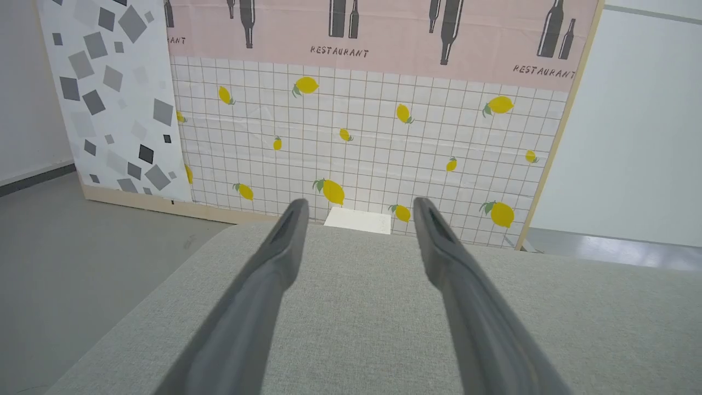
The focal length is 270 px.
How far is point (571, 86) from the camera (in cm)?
74.9
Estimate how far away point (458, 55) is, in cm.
76.2
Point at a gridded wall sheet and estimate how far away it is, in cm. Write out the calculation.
Position in the image: (283, 144)
Edges: (180, 128), (541, 170)
Span in the image = sqrt((541 - 180)^2 + (170 - 128)^2) = 363 px
True span: about 125.4 cm
Depth = focal length * true span / span in the image = 270 * 125.4 / 363 = 93.3 cm
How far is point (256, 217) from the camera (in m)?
1.081
